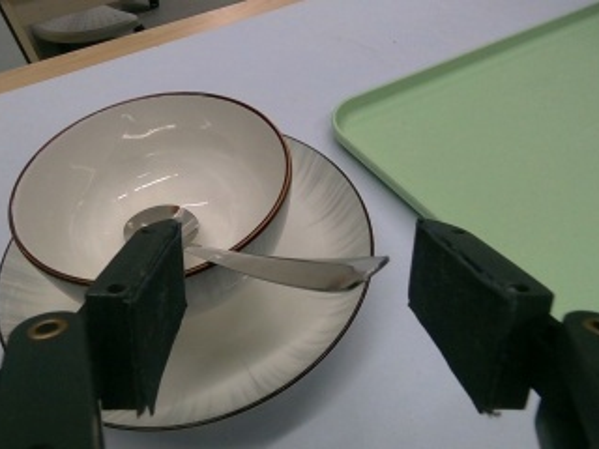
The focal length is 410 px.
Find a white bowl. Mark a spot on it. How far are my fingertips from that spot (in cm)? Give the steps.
Where the fingertips would meet: at (291, 251), depth ≈ 11.4 cm
White bowl: at (188, 150), depth ≈ 20.8 cm
Forward = object depth − fingertip depth = 20.8 − 11.4 = 9.4 cm
Right of the fingertips ≈ -4.5 cm
Down from the fingertips ≈ -4.5 cm
Straight-line distance = √(forward² + right² + down²) = √(9.4² + (-4.5)² + (-4.5)²) = 11.4 cm
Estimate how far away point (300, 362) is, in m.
0.168
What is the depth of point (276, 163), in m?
0.176
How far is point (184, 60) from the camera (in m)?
0.374
